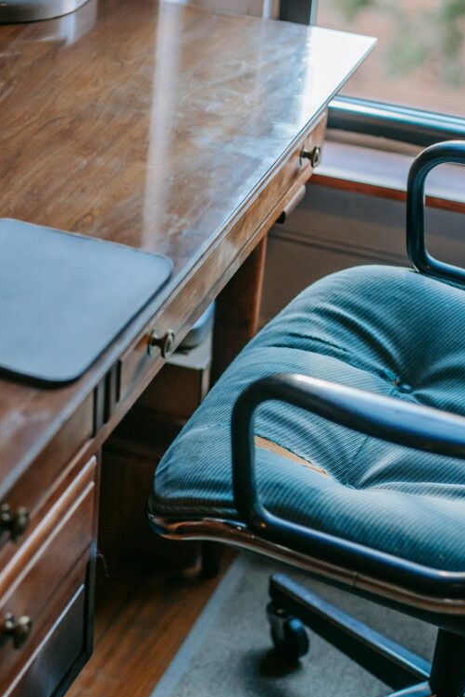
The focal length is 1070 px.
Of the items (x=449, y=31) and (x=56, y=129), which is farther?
(x=449, y=31)

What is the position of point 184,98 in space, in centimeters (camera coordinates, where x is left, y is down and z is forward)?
(6, -32, 138)

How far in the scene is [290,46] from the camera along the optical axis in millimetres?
1575

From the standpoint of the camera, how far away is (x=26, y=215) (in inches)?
43.1

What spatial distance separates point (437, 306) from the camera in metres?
1.40

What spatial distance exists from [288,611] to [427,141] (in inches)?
37.4

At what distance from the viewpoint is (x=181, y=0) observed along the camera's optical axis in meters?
1.89

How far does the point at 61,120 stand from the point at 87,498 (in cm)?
50

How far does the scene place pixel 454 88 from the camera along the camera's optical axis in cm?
202

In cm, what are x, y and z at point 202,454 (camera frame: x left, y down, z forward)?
(3, 11, 114)

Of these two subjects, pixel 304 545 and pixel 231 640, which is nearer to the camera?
pixel 304 545

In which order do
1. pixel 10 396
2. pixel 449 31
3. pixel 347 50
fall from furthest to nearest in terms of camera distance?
1. pixel 449 31
2. pixel 347 50
3. pixel 10 396

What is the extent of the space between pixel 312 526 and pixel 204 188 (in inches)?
15.1

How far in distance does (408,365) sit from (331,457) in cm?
22

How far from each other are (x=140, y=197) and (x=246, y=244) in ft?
0.70

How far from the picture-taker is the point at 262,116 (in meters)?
1.35

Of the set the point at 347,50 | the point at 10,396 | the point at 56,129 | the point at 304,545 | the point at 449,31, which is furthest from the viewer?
the point at 449,31

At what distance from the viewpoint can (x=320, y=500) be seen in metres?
1.07

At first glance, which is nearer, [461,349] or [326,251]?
[461,349]

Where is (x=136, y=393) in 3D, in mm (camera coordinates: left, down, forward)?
(93, 44, 1044)

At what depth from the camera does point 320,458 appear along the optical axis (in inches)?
47.0

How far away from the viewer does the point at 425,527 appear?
104 cm

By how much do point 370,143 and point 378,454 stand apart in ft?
3.37
